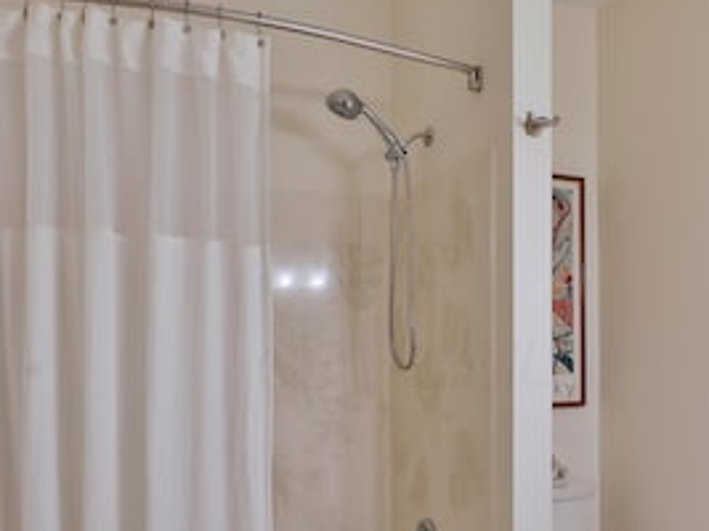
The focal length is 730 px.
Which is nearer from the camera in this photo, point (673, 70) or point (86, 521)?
point (86, 521)

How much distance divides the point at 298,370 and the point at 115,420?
36.2 inches

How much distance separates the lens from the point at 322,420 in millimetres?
2497

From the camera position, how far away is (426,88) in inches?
96.3

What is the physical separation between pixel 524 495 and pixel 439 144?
3.60ft

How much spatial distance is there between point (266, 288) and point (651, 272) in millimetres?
1506

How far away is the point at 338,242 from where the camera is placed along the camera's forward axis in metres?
2.59

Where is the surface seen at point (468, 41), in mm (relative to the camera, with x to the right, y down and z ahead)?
(338, -627, 2174)

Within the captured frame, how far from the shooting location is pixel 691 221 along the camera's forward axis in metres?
2.41

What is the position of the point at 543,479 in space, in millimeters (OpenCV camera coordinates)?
(499, 564, 1829)

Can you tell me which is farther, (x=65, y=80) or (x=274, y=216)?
(x=274, y=216)

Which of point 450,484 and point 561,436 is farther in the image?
point 561,436

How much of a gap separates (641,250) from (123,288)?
183 cm

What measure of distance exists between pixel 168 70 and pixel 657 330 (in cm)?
179

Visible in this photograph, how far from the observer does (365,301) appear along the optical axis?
258cm

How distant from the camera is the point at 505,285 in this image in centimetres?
188

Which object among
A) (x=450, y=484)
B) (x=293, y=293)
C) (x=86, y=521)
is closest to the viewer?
(x=86, y=521)

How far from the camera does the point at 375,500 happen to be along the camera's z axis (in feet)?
8.23

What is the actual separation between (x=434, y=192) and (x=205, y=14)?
83 cm

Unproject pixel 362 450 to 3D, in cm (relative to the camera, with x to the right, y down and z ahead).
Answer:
(3, 66, 252)

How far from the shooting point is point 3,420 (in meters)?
1.63

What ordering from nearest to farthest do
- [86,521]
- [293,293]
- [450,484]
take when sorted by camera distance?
1. [86,521]
2. [450,484]
3. [293,293]
